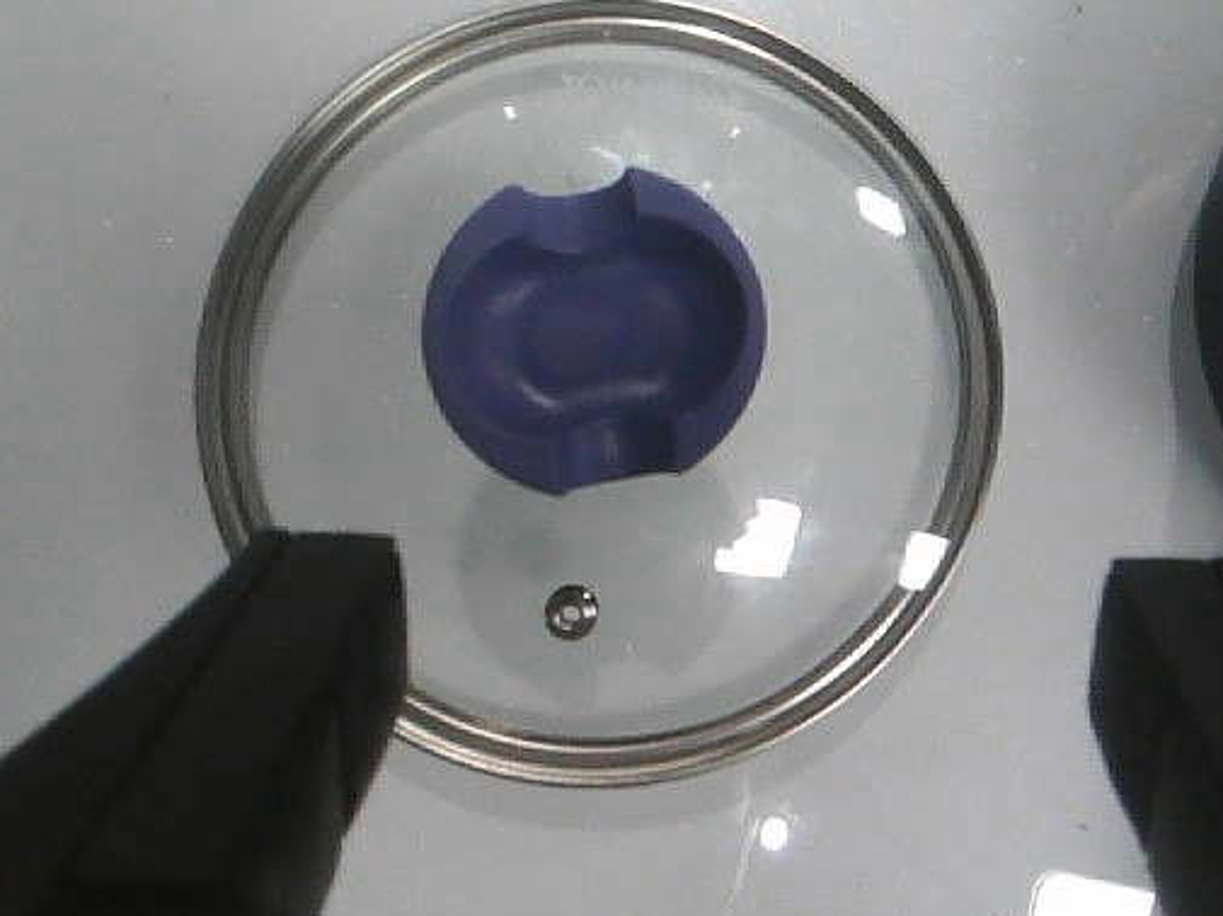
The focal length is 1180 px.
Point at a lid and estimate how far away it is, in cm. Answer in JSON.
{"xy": [698, 233], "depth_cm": 21.9}
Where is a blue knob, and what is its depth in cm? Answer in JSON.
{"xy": [592, 321], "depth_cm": 22.2}
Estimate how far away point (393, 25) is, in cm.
28.3
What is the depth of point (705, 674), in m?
0.258
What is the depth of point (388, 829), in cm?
24.9
